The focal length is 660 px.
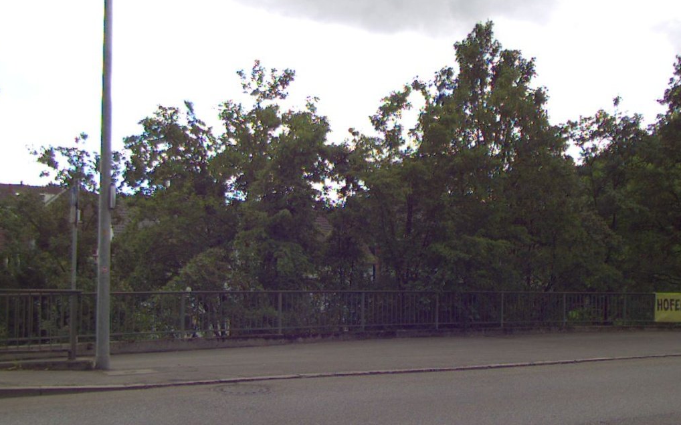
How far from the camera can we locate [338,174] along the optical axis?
22307 millimetres

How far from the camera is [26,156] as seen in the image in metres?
15.9

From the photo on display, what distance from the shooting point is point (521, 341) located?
1539 cm

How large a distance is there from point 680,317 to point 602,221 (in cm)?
387

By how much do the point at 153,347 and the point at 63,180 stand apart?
5273 millimetres

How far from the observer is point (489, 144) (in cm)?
2362

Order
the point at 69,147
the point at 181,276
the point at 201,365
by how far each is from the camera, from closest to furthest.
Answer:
the point at 201,365
the point at 181,276
the point at 69,147

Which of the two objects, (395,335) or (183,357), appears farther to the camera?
(395,335)

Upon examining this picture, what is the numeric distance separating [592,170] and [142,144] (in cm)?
1733

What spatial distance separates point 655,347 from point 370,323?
749 cm

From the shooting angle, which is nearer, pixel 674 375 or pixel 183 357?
pixel 674 375

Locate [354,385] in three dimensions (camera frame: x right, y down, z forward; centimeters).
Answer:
(19, 216, 837)

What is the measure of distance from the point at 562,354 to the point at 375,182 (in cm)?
717

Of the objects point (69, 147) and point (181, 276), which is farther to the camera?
point (69, 147)

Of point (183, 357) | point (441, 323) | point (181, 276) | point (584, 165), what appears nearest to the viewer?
point (183, 357)

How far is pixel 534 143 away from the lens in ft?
69.9

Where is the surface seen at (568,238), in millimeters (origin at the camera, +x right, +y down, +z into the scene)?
(7478, 867, 22008)

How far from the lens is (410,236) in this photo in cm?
1937

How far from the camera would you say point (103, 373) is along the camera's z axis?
865 cm

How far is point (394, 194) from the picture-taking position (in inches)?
863

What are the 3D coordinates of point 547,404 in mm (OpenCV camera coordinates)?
(2386, 2131, 7535)

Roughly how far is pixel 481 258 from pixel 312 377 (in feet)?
39.0

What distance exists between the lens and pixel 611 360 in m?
11.7
